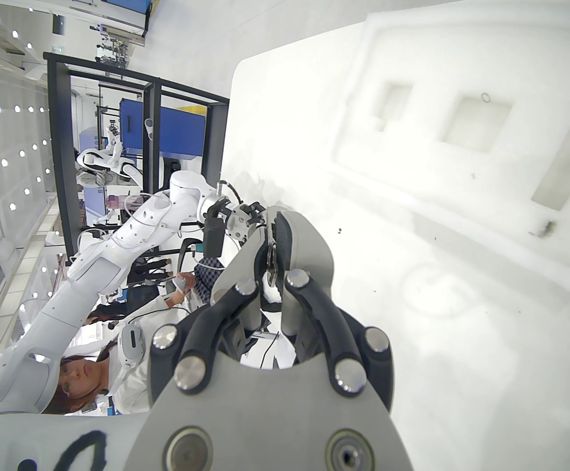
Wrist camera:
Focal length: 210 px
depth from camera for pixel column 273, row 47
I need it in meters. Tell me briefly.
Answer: Roughly 1.24 meters.
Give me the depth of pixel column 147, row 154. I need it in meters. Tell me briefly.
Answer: 1.07 meters, roughly.
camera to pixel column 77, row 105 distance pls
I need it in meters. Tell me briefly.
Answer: Around 3.58 meters.
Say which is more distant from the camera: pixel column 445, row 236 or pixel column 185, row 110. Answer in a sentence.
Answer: Pixel column 185, row 110 sits farther back.
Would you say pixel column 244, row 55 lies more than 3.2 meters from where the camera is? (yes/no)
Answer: No.
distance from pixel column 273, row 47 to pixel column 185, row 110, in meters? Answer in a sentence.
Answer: That's roughly 1.46 meters.
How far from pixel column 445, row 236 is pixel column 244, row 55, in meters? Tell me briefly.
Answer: Somewhere around 1.80 meters.
